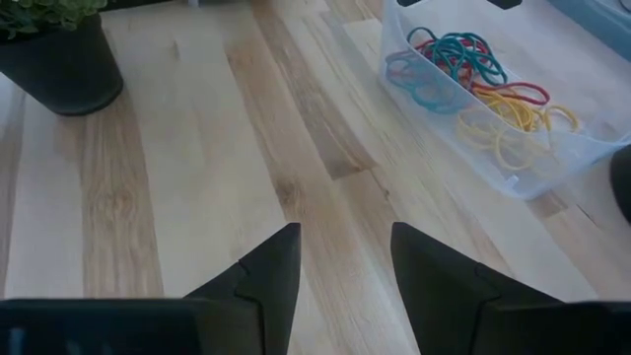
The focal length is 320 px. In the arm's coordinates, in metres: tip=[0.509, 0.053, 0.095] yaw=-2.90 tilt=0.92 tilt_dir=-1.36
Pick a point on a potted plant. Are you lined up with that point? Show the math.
Potted plant: at (57, 62)
Spot straight below the gripper: (326, 301)
Error right in the picture: about -0.190 m
Error up in the picture: about 0.145 m
Picture right, in the arm's axes = (cos(yaw), sin(yaw)) = (cos(-2.90), sin(-2.90)) = (-0.971, -0.239)
Picture up, in the arm's axes = (-sin(yaw), cos(yaw)) = (0.239, -0.971)
Move = error right * picture right + error up * picture up = -0.190 * (-0.971, -0.239) + 0.145 * (0.239, -0.971) = (0.219, -0.095) m
New position = tip + move = (0.509, 0.053) + (0.219, -0.095) = (0.728, -0.042) m
Length of the move = sqrt(0.219^2 + (-0.095)^2) = 0.239 m
Lined up (within 0.02 m)? 0.239 >= 0.02, so no
